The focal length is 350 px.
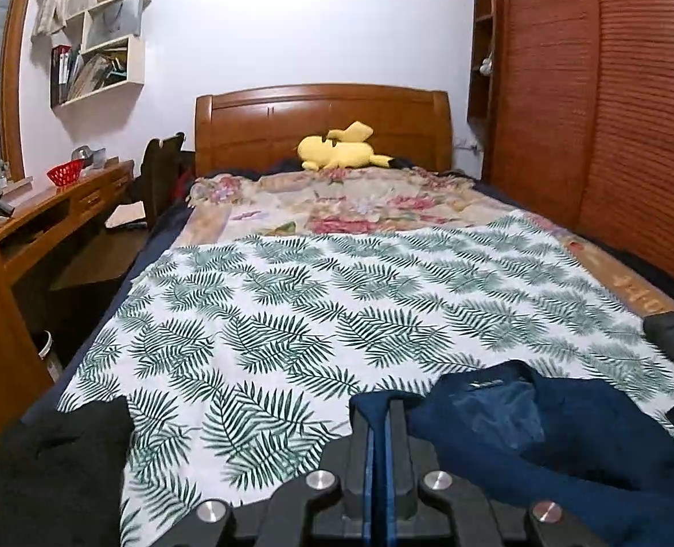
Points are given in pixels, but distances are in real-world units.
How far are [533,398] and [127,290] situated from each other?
962 millimetres

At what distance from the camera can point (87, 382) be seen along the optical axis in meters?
0.498

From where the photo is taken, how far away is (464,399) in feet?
1.417

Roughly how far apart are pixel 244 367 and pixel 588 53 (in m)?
1.528

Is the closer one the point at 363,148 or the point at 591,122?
the point at 591,122

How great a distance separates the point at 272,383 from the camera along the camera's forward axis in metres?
0.505

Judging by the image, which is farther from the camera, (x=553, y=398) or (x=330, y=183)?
(x=330, y=183)

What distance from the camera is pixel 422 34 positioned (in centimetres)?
178.1

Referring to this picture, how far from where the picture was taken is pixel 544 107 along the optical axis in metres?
1.260

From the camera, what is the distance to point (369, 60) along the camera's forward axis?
183.4cm

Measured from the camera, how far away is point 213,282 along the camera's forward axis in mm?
812

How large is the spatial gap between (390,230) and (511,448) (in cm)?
85.1

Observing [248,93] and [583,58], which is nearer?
[583,58]

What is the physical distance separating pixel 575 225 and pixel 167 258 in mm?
1465

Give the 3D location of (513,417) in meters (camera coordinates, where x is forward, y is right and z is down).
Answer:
(0.399, 0.234, 0.189)

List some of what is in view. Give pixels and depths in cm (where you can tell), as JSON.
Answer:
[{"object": "black garment", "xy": [46, 499]}, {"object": "navy blue garment", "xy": [585, 437]}, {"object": "leaf-print sheet", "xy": [298, 309], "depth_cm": 69.4}, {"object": "yellow plush", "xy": [335, 152], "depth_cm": 175.0}, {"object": "floral blanket", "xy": [361, 208], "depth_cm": 138.6}]

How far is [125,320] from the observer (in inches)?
26.50

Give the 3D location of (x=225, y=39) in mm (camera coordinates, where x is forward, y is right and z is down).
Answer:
(1640, -679, -1362)
